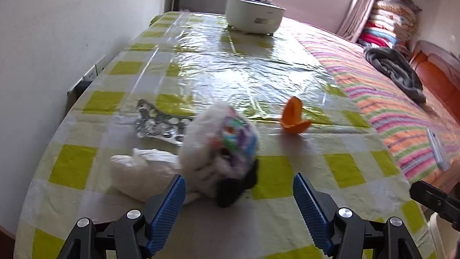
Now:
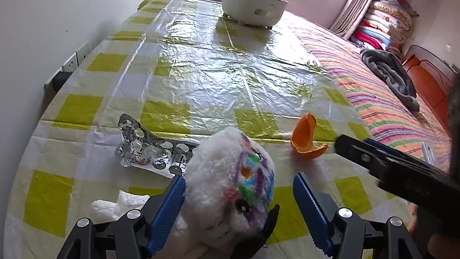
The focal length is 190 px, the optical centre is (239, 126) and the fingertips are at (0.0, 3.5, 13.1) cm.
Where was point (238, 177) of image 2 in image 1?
[223, 132]
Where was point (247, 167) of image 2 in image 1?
[231, 127]
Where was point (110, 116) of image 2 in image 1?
[130, 105]
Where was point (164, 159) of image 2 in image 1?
[172, 131]
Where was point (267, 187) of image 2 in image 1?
[248, 143]
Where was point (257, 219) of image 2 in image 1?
[238, 166]
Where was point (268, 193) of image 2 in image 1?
[250, 149]
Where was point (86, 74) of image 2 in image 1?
[108, 77]
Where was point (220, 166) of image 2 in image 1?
[208, 123]
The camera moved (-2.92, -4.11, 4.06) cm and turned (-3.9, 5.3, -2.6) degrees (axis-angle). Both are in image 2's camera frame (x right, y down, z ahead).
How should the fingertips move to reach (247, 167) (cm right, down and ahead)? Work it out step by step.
Same point in image 1: (231, 127)
Lens distortion: small
With the camera's turn undone = (231, 127) rotated by (3.9, -5.3, 2.6) degrees = (213, 113)
Shift in y = 113 - 167 = -54 px
Pixels from centre = 113 - 126 = -13 px
Depth = (focal length · move down - pixels from centre · move ahead) / shift = (190 · (-4.11) - (-13) · 4.06) / (-54) = (-780.9 - (-52.78)) / (-54) = -728.12 / (-54) = 13.5 cm
Right of the camera = (x - centre x) · depth / focal length = (247 - 239) · 13.5 / 190 = 0.6 cm
Down from the camera = (y - centre y) · depth / focal length = (167 - 126) · 13.5 / 190 = 2.9 cm
From the fingertips = (right, down, depth) - fingertips = (0.6, 2.9, 13.5) - (0.0, 3.5, 13.1) = (0.6, -0.6, 0.4) cm
Would the fingertips close on that exact spot? maybe
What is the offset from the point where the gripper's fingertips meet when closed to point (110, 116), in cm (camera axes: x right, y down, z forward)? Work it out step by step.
Same point in image 1: (130, 105)
Lens distortion: too large to triangulate
Depth by eye ≈ 17.4 cm
Right of the camera ≈ -14.2 cm
Down from the camera ≈ -1.1 cm
From the fingertips = (right, down, depth) - fingertips = (-14.2, -1.1, 17.4) - (0.0, 3.5, 13.1) = (-14.2, -4.6, 4.3) cm
Would the fingertips close on that exact spot? no
